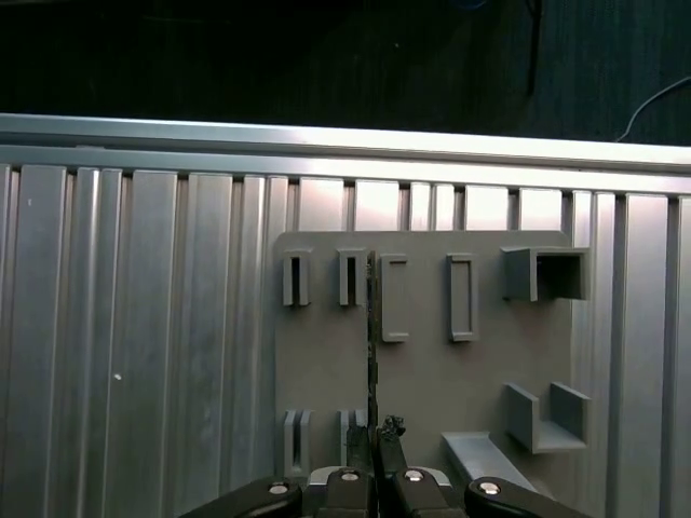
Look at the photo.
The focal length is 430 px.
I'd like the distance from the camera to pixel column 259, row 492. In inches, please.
4.0

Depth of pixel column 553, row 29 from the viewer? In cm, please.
116.3

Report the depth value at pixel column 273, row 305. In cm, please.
30.0

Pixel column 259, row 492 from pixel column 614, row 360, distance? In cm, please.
29.9

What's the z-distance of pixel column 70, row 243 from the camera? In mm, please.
298

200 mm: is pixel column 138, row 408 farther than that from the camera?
Yep

